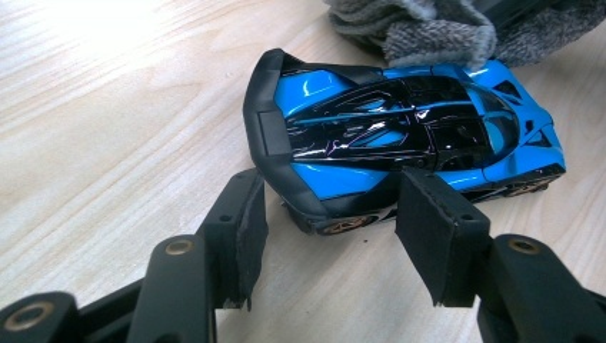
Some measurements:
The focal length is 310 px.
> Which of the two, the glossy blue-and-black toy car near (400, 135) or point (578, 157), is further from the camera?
Point (578, 157) is farther.
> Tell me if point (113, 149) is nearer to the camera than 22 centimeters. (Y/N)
Y
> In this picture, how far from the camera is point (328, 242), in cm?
About 12.5 centimeters.
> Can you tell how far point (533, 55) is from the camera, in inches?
The camera is 6.3 inches from point (533, 55).
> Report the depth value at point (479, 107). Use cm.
13.1 centimeters, roughly.
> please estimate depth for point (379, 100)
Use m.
About 0.119 meters.
